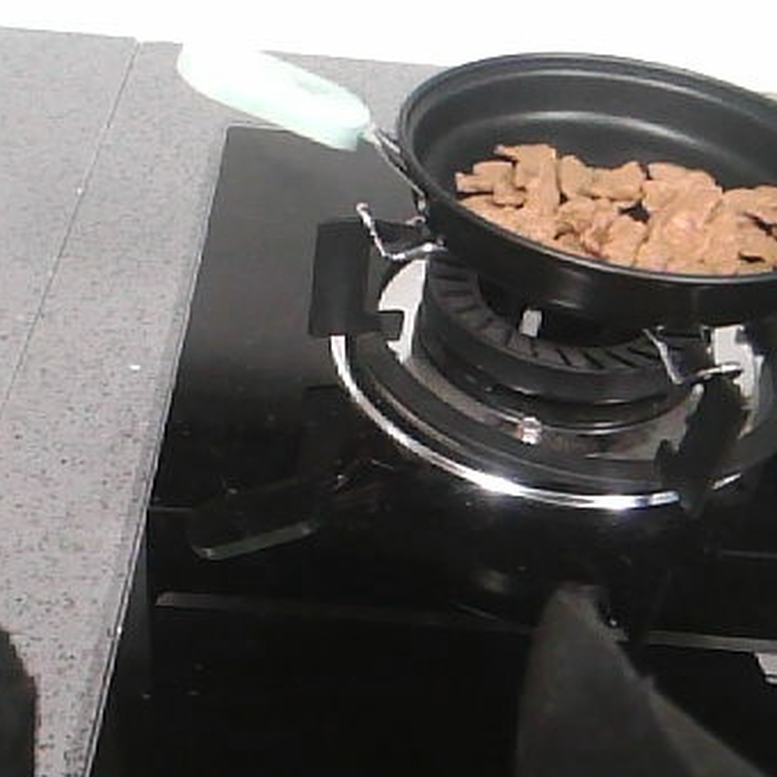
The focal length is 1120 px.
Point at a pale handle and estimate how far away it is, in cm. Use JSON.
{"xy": [263, 87], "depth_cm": 35.5}
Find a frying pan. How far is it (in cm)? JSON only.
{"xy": [604, 110], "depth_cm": 45.8}
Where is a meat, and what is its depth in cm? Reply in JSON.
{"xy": [659, 215], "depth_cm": 39.4}
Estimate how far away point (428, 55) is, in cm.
66.1
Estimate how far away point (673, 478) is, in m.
0.377
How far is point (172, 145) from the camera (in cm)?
56.3
